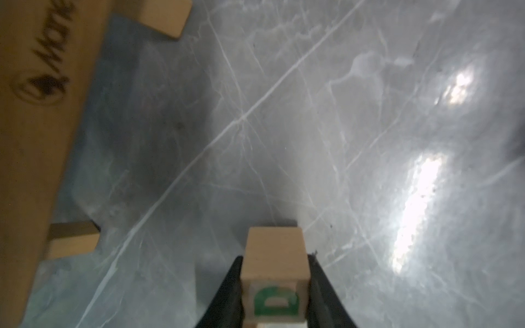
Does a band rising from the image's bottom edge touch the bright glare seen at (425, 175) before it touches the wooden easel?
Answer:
Yes.
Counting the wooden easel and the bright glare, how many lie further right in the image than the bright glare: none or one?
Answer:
None.
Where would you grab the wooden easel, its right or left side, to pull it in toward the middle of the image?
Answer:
Right.
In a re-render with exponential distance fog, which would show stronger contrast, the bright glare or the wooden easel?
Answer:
The wooden easel.
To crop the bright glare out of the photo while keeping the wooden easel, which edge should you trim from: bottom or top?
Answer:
Bottom.
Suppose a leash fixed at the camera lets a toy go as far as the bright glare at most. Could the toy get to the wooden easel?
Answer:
Yes.
